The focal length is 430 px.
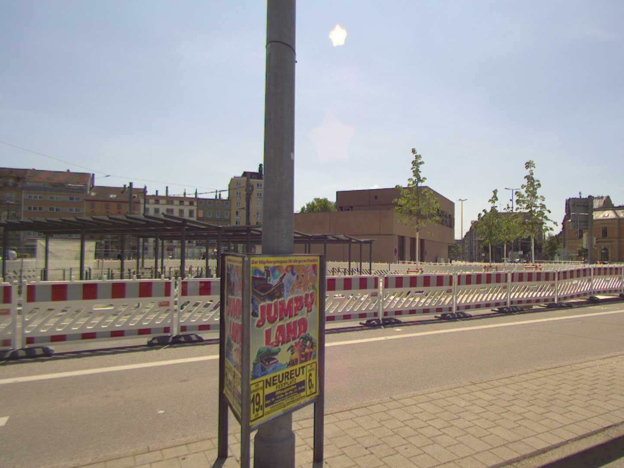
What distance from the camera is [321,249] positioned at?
106ft

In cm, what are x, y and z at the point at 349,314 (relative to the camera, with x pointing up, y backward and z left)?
(-169, -919, -82)

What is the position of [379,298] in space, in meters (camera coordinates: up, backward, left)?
(-2.00, -13.57, -2.19)

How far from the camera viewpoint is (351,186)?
41306 mm

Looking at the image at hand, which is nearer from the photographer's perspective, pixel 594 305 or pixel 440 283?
pixel 440 283

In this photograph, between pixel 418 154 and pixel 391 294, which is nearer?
pixel 391 294

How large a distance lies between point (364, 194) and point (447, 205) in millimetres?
12078

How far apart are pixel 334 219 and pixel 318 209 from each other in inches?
57.3

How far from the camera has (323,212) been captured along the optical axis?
3234cm

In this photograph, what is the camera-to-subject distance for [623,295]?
1443 centimetres

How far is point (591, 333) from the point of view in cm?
732

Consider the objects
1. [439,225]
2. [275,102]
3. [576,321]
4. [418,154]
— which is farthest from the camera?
[439,225]

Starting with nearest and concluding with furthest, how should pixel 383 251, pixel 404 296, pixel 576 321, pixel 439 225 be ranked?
pixel 576 321, pixel 404 296, pixel 383 251, pixel 439 225

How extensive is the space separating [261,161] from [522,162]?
2067cm

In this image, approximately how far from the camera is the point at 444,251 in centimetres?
4493

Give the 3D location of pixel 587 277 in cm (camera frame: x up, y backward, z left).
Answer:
(-138, -1342, -916)

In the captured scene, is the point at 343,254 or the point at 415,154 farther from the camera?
the point at 343,254

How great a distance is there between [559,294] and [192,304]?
11.6 m

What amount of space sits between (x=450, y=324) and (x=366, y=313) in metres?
1.84

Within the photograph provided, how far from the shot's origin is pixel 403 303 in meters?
12.2

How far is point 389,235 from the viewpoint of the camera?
2969cm

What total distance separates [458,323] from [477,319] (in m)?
0.67

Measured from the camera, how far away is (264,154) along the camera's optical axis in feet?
8.27
